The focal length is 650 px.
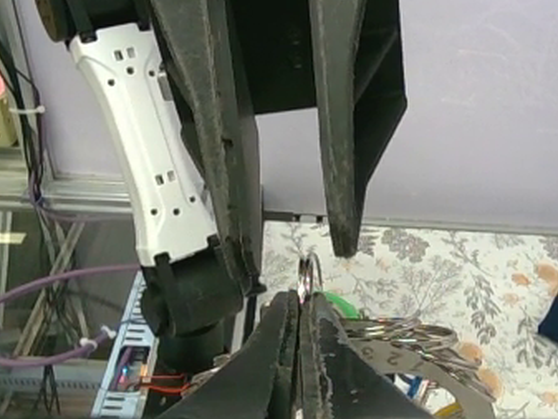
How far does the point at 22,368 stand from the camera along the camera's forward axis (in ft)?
2.105

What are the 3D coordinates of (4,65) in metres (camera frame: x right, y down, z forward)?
(-0.326, -0.171, 0.784)

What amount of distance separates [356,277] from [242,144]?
612mm

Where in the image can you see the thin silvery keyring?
(308, 270)

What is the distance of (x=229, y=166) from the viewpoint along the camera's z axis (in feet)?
0.511

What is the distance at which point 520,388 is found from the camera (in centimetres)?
63.0

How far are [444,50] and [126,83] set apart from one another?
1.333ft

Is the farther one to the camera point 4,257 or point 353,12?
point 4,257

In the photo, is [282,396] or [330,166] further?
[330,166]

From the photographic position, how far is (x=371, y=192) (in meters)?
0.892

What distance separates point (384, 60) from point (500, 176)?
0.718 meters

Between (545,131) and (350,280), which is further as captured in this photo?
(545,131)

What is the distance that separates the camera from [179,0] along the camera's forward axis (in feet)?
0.530

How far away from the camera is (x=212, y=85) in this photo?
0.158 metres

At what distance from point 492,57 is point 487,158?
5.57 inches

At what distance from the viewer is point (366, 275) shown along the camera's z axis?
759 millimetres

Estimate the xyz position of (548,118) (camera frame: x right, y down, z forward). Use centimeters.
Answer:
(34.2, -11.5, 80.6)

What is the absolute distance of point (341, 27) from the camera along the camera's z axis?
6.17 inches
